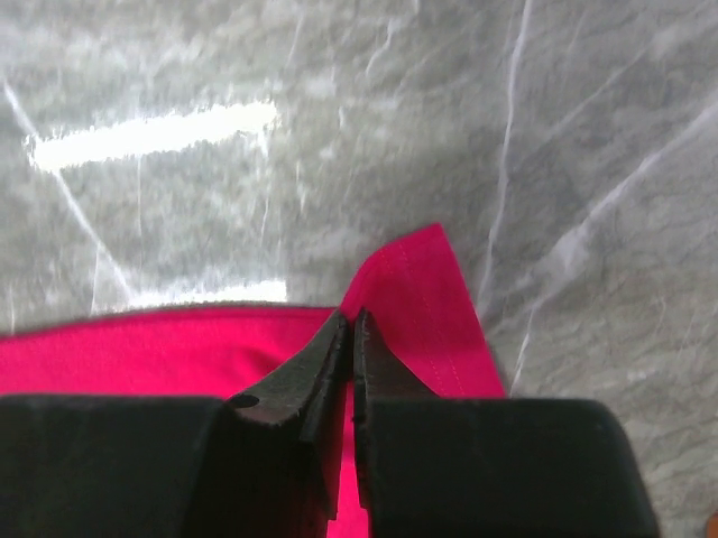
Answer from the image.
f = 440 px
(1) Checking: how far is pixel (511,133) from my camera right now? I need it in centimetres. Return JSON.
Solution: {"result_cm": 13.5}
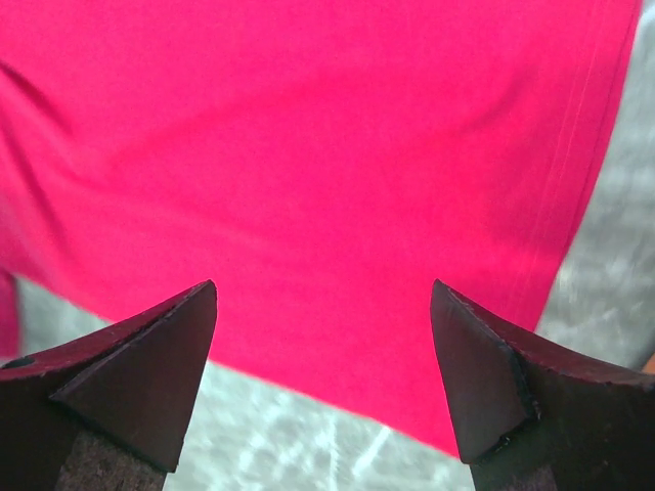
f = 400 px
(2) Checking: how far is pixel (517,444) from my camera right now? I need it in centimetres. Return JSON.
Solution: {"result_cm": 7.7}
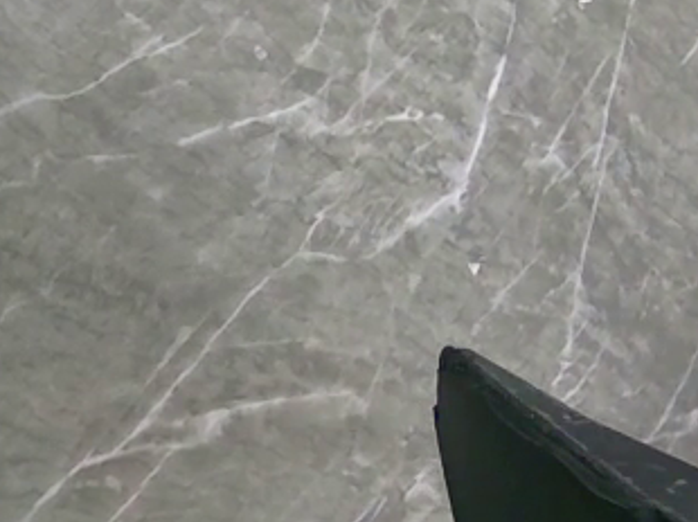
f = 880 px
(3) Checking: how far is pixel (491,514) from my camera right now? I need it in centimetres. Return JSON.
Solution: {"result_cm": 12.4}
